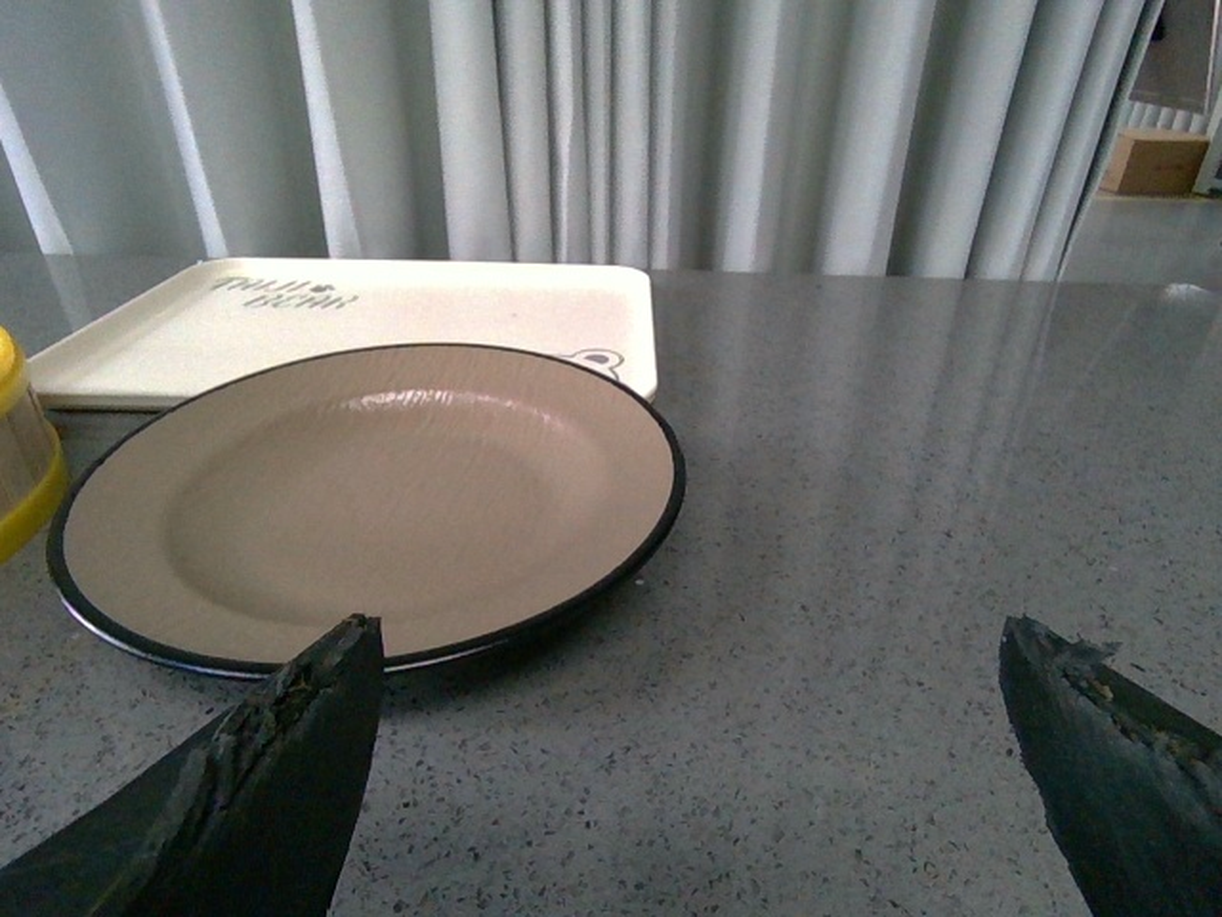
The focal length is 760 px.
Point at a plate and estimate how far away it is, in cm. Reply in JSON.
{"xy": [455, 491], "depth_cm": 31.9}
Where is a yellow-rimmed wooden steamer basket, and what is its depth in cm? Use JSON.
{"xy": [31, 457], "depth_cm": 32.9}
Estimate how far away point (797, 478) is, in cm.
38.3
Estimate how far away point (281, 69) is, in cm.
63.8
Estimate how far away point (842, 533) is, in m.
0.342
